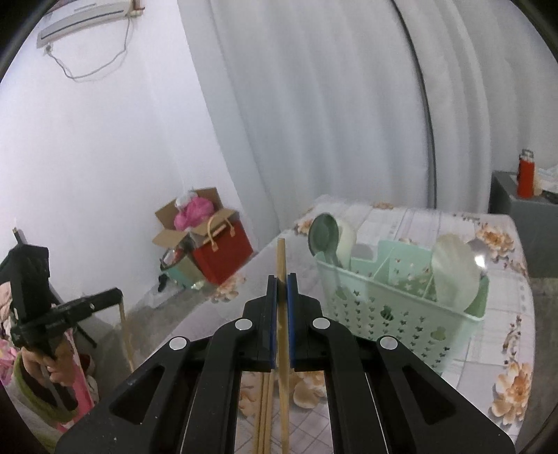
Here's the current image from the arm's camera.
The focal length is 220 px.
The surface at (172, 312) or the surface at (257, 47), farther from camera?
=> surface at (172, 312)
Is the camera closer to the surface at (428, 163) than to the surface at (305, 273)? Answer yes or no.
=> No.
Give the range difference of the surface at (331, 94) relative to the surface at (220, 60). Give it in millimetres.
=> -121
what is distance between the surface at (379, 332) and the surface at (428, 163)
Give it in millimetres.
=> 804
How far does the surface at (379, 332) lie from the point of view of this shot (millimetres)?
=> 198
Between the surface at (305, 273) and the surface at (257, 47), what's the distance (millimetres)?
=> 1061
